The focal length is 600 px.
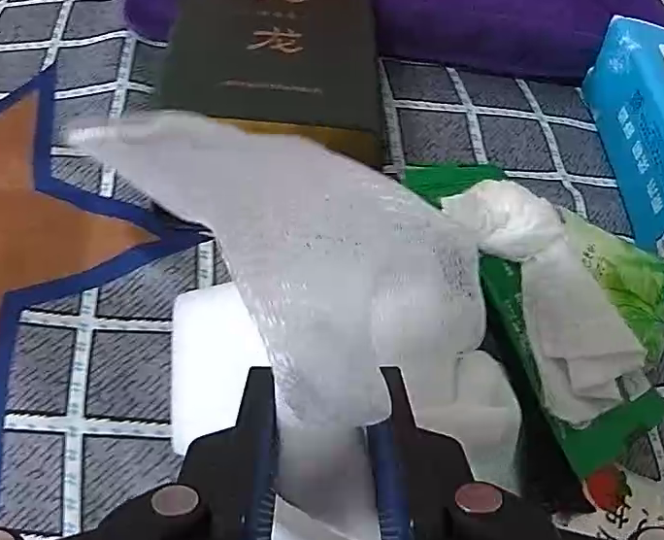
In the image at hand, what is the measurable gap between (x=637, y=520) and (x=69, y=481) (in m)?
0.197

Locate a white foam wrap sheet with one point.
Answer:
(320,240)

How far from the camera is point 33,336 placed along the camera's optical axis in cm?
18.8

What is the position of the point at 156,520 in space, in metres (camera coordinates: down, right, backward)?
(0.034, -0.023, -0.073)

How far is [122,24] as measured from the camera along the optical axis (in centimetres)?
27.7

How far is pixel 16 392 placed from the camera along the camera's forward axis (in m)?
0.177

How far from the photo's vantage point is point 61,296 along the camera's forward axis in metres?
0.199

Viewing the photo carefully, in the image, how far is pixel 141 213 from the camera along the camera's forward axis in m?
0.224

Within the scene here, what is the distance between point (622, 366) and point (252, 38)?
0.173 meters

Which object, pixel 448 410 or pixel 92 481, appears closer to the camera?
pixel 448 410

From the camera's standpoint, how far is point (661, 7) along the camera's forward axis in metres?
0.349

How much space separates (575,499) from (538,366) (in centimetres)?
4.9

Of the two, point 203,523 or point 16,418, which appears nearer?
point 203,523

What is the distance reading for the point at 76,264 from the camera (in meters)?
0.207

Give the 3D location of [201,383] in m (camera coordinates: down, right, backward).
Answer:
(0.030, -0.034, -0.151)

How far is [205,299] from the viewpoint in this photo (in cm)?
16.0

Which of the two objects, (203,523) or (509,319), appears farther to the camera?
(509,319)

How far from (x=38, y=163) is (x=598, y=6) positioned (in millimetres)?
384
